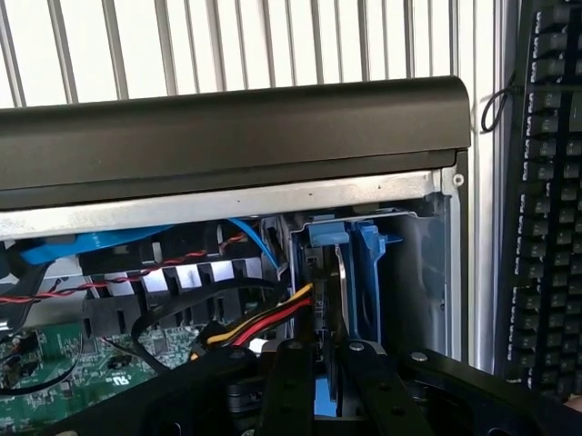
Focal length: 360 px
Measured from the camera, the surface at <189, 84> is 298 mm away.
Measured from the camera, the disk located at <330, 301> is 167 mm away.
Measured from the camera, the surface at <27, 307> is 167 mm away.
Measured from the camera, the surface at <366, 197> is 145 mm away.
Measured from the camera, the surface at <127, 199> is 137 mm away.
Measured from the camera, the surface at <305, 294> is 166 mm away.
